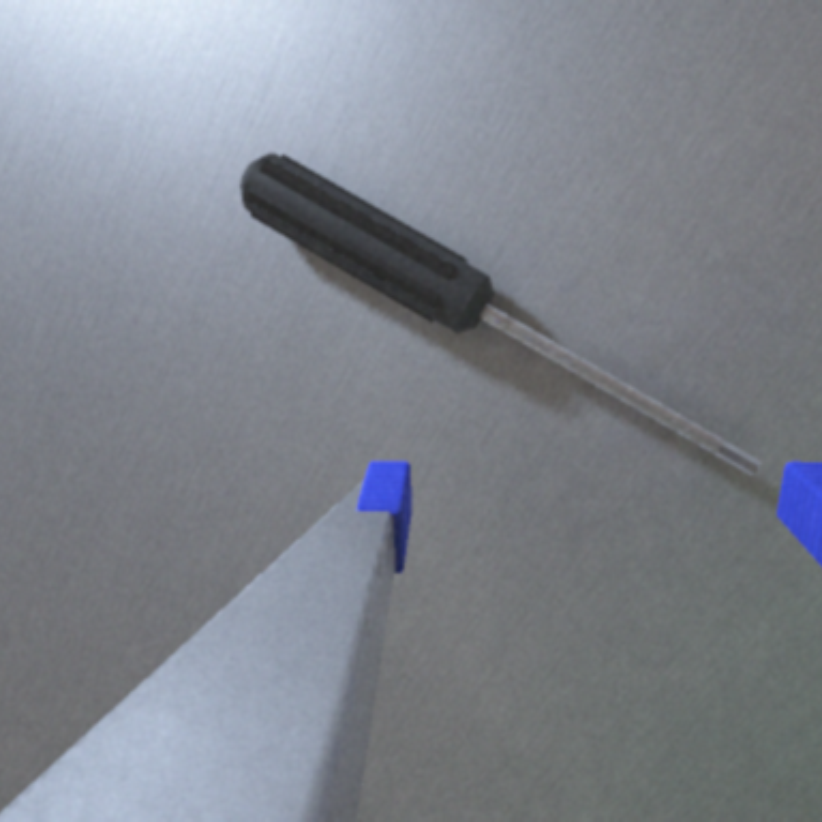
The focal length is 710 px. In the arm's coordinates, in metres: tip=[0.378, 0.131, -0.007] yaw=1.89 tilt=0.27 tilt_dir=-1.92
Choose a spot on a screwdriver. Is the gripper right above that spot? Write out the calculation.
Screwdriver: pixel (422, 275)
Spot straight below the gripper: (601, 439)
Offset right in the picture ~ -0.043 m
Offset up in the picture ~ 0.042 m
Picture right, in the arm's axes = (cos(yaw), sin(yaw)) = (cos(1.89), sin(1.89)) = (-0.314, 0.949)
Picture up, in the arm's axes = (-sin(yaw), cos(yaw)) = (-0.949, -0.314)
Move = offset right * picture right + offset up * picture up = -0.043 * (-0.314, 0.949) + 0.042 * (-0.949, -0.314) = (-0.026, -0.054) m
New position = tip + move = (0.378, 0.131) + (-0.026, -0.054) = (0.352, 0.077) m
Length of the move = sqrt((-0.026)**2 + (-0.054)**2) = 0.060 m
Lined up (within 0.02 m)? 0.060 >= 0.02, so no
